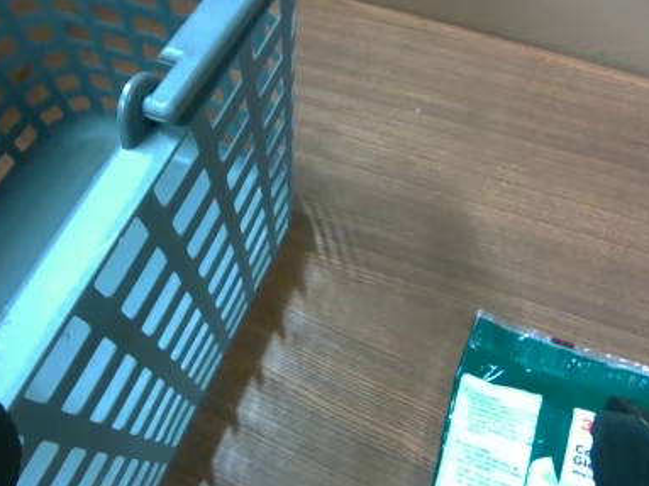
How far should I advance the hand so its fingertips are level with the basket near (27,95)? Roughly 37.3 cm ahead of the tips.
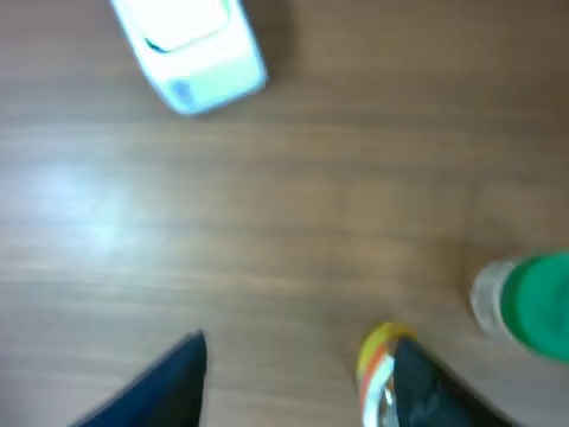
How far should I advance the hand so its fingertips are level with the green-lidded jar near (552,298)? Roughly 11.3 cm ahead of the tips.
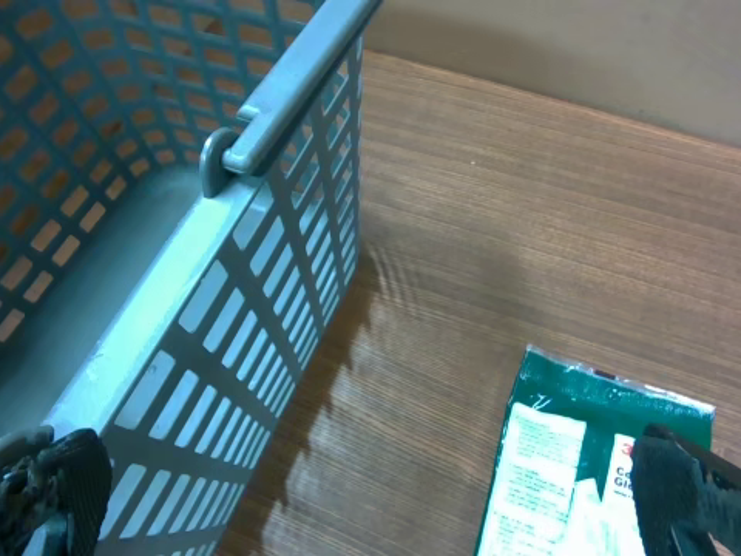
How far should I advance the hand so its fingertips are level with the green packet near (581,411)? Roughly 21.0 cm ahead of the tips.
